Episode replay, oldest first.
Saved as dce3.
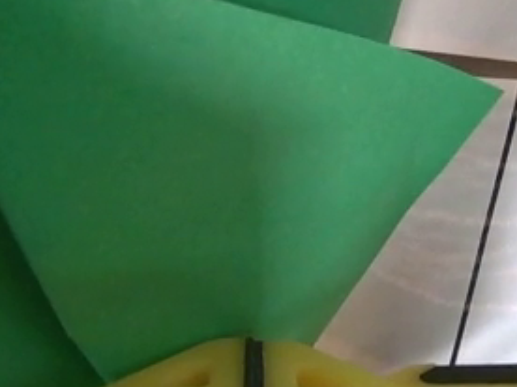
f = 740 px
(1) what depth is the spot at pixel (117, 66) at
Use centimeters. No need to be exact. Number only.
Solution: 7
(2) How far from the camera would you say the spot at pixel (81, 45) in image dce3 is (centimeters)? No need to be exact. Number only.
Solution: 7
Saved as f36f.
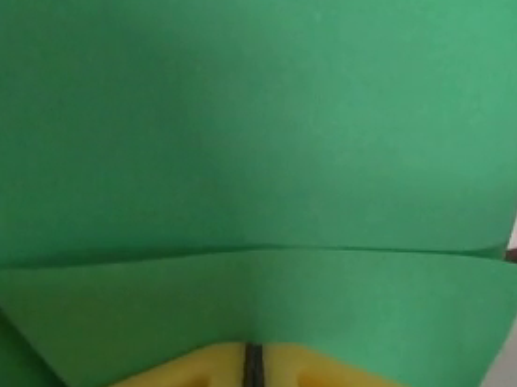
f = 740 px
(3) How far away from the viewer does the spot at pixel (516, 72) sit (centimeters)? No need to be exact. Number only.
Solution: 12
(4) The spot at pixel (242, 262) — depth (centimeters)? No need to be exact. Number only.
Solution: 9
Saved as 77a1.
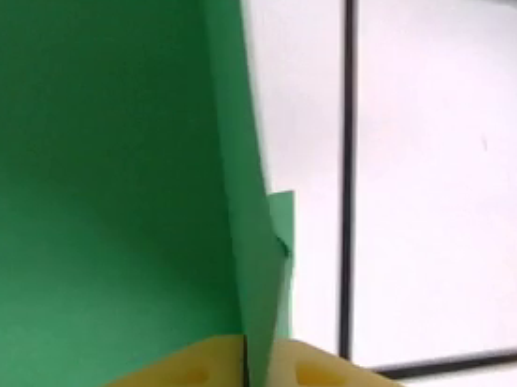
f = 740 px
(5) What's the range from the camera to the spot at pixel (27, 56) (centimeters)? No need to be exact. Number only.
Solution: 14
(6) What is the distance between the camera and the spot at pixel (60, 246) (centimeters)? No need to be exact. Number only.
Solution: 14
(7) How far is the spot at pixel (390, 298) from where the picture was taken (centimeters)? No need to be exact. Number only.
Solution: 19
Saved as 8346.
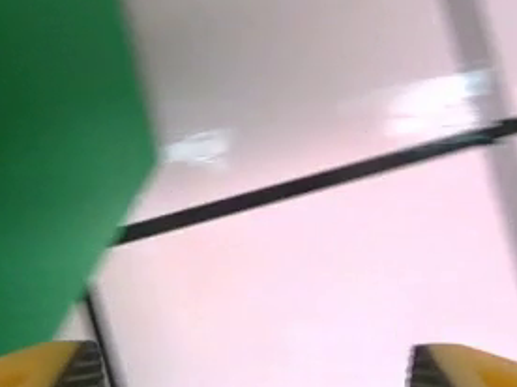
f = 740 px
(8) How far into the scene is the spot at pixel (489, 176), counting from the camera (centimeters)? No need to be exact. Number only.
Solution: 17
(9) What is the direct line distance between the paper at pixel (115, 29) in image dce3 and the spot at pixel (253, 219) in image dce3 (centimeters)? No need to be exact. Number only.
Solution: 3
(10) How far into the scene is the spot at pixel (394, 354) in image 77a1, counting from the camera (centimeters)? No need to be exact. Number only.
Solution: 19
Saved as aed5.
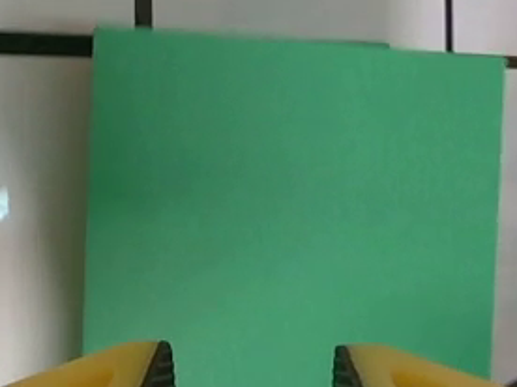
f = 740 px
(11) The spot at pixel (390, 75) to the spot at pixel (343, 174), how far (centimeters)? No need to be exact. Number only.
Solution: 2
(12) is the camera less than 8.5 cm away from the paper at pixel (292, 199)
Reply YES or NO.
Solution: NO
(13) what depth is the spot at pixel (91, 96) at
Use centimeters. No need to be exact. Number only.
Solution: 13
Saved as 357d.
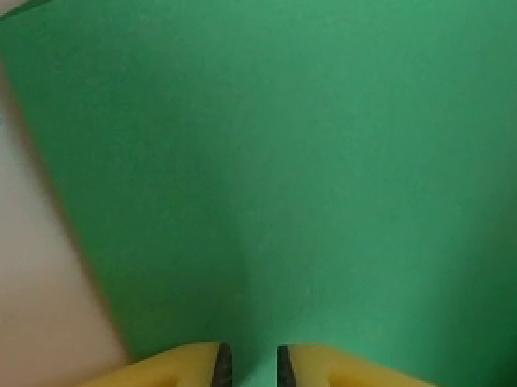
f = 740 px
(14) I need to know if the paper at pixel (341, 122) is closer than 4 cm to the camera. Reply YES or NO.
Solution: NO
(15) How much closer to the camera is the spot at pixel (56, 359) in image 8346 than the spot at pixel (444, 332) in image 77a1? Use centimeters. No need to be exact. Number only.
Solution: 11
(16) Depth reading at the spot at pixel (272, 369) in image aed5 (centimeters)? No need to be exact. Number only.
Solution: 15
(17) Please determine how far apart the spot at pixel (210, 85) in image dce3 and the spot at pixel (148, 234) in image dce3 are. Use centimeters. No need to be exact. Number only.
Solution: 2
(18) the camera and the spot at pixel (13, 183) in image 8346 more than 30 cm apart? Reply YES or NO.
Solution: NO
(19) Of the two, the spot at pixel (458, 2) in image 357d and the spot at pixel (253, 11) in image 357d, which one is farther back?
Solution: spot at pixel (458, 2) in image 357d
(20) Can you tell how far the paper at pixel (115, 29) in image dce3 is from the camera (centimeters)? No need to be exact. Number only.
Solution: 7
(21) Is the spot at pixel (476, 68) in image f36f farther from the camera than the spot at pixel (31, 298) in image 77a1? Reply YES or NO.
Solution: NO
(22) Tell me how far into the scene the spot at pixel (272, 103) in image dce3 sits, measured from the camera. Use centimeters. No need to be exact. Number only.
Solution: 9
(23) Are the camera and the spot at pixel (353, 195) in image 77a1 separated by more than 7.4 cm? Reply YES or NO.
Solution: YES
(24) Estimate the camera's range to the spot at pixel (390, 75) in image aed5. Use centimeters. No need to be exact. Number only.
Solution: 14
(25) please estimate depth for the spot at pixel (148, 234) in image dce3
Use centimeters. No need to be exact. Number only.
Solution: 8
